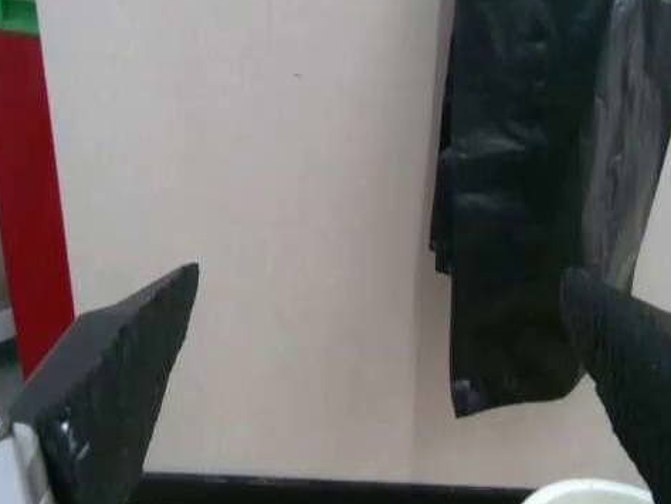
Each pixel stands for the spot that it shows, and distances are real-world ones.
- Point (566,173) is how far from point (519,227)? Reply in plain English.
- The distance separating point (519,227) and point (566,173) is roughly 60 mm.
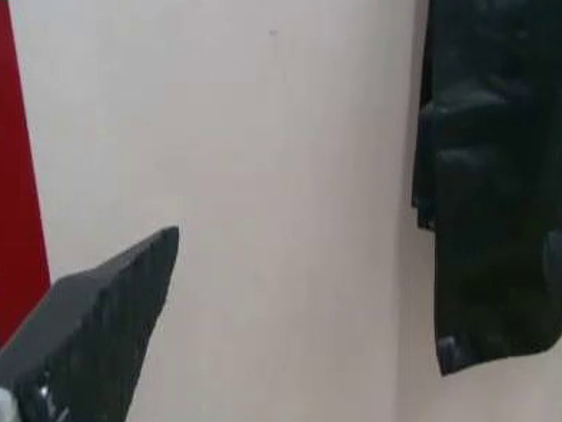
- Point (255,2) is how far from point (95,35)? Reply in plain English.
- The distance separating point (95,35) and point (255,2) is roughly 174 mm.
